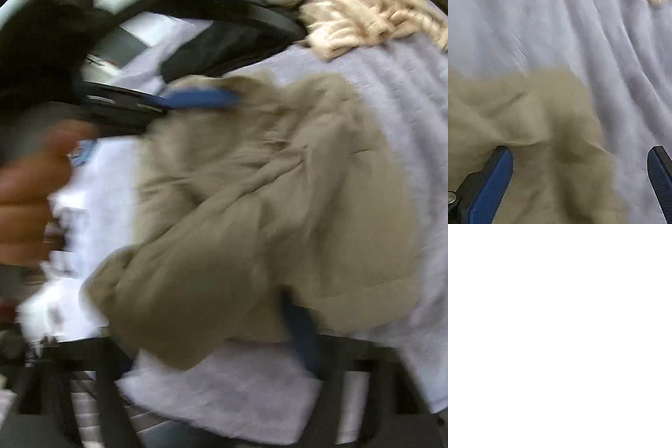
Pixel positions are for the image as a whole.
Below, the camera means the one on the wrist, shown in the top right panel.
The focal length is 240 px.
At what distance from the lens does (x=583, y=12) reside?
35.7cm

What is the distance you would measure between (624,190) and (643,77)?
183mm

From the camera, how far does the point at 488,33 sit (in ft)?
0.954

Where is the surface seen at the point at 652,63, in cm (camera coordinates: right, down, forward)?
(15.9, -8.3, 39.1)

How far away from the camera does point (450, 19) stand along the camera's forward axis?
26.8 centimetres

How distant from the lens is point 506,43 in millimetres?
302

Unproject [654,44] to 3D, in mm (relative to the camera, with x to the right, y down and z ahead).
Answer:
(171, -121, 402)

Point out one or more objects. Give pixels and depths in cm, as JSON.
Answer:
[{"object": "lavender blanket", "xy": [617, 62], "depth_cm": 36.2}]

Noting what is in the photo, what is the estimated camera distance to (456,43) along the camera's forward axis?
27.0 centimetres

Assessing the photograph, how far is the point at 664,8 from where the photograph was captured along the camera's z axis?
419 mm

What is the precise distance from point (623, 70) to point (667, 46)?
12.6 centimetres

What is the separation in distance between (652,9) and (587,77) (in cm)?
21.7

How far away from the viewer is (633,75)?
36.9 centimetres

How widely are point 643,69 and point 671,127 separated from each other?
0.111m

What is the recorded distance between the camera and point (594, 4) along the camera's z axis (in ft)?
1.199
